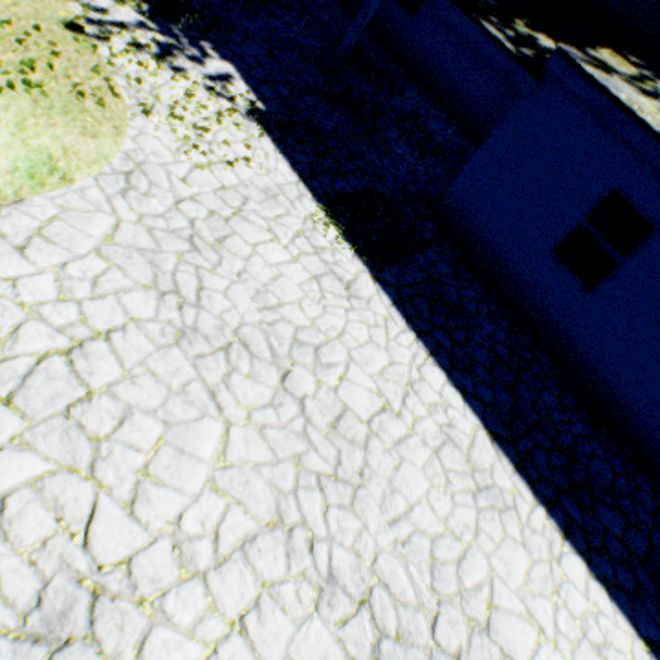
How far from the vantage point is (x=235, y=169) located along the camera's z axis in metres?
7.94

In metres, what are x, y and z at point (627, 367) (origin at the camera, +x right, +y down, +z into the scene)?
(4.43, 0.55, 8.36)

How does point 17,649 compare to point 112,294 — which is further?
point 112,294

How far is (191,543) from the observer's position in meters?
4.58

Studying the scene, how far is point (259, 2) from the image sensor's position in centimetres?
1292

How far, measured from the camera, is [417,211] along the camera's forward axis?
32.5ft

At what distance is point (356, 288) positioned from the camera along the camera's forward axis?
7550 mm

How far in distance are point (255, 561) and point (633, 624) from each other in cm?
416

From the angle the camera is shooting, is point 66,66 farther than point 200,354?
Yes

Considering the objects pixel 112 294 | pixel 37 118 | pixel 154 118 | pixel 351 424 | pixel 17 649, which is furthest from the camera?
pixel 154 118

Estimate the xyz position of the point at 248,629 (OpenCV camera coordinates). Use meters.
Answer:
(-0.51, 1.98, 4.40)

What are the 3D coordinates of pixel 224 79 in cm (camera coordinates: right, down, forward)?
(-172, -416, 951)

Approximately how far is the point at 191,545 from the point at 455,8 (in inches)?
356

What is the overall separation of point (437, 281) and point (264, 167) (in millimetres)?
3028

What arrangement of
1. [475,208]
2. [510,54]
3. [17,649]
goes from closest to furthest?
1. [17,649]
2. [510,54]
3. [475,208]

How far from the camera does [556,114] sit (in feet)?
27.7

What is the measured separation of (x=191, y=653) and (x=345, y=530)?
59.5 inches

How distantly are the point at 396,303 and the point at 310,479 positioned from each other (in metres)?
3.08

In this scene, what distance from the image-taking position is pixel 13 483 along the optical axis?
169 inches

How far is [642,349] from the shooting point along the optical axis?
26.8 feet

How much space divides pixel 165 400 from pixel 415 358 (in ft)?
10.3

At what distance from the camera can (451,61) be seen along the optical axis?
49.3 feet
